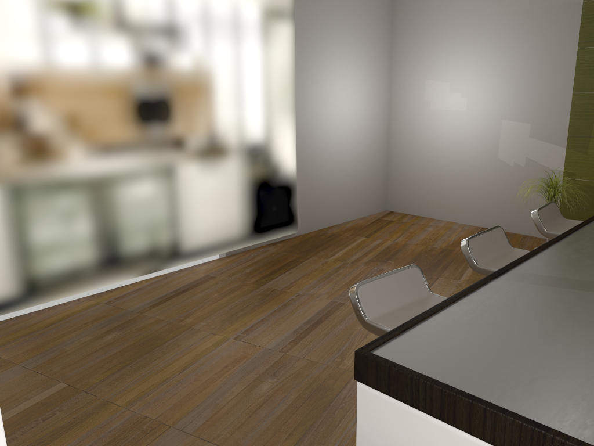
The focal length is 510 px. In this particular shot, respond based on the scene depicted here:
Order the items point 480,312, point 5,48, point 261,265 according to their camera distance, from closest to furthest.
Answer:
point 480,312, point 5,48, point 261,265

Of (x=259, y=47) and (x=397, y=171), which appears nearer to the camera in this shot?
(x=259, y=47)

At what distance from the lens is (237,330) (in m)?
3.46

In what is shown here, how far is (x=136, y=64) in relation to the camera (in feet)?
13.2

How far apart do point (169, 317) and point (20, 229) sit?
1.22m

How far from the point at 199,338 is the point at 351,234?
2.74 metres

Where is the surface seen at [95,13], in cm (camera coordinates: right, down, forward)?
(-147, -152, 375)

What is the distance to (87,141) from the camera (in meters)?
3.86

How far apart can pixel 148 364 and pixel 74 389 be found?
42cm

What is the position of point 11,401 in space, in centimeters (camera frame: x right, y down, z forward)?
(-149, 93, 269)

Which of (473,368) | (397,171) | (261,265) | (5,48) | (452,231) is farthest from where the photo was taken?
(397,171)

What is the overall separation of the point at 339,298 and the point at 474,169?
9.29ft

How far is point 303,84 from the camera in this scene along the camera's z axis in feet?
17.7

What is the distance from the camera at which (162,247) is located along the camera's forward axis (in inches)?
176

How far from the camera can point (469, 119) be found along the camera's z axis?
19.1ft

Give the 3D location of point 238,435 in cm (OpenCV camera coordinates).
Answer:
(-27, 99, 239)

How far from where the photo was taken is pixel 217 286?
4.25 m

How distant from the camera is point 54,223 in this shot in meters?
3.79

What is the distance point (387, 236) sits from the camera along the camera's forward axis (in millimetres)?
5622

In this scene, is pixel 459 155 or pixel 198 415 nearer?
pixel 198 415

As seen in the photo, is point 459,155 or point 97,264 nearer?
point 97,264

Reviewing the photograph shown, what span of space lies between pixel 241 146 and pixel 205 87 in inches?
25.9

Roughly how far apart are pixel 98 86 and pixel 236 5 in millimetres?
1527
